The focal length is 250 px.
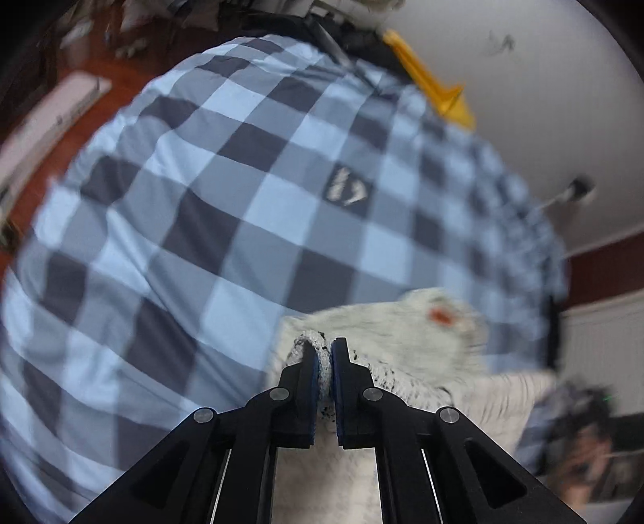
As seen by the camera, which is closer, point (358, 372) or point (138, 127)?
point (358, 372)

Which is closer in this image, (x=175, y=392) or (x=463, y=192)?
(x=175, y=392)

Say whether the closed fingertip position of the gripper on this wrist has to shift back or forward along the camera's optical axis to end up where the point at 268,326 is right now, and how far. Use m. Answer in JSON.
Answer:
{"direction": "forward", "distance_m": 0.118}

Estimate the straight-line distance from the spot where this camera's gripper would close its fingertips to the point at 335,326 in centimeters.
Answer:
14.6

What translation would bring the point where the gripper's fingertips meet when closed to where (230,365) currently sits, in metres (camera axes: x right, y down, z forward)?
(-0.094, 0.051, 0.091)

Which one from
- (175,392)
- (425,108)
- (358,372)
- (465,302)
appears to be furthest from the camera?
(425,108)

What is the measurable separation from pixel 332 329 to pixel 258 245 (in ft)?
0.402

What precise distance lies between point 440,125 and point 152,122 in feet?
1.943

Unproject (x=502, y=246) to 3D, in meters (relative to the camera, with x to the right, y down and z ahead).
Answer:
(0.427, -0.077, 0.489)

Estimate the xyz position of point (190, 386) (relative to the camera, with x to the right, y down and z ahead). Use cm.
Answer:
(-13.3, 10.6, 20.0)

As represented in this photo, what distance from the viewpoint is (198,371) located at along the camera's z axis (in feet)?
0.681

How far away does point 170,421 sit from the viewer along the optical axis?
18.3 centimetres

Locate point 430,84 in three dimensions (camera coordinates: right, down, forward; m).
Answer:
(0.278, -0.516, 0.466)

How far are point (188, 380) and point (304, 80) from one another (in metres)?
0.501

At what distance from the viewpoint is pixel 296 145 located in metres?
0.314

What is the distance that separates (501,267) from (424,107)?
42.6 cm

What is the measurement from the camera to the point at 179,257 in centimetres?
22.3

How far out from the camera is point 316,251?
0.291 metres

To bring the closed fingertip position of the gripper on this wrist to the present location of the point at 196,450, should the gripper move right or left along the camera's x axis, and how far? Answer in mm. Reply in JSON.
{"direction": "left", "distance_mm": 33}

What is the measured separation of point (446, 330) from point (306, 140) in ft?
1.162

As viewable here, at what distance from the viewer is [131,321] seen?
18.7cm

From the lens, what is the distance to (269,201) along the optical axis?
0.280 meters

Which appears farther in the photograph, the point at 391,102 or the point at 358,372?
the point at 391,102

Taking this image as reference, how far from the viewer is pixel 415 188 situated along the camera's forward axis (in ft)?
1.286

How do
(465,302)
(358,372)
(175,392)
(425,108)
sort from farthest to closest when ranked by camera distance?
(425,108)
(465,302)
(175,392)
(358,372)

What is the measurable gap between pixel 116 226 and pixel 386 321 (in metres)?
0.342

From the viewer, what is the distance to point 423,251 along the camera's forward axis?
0.364 metres
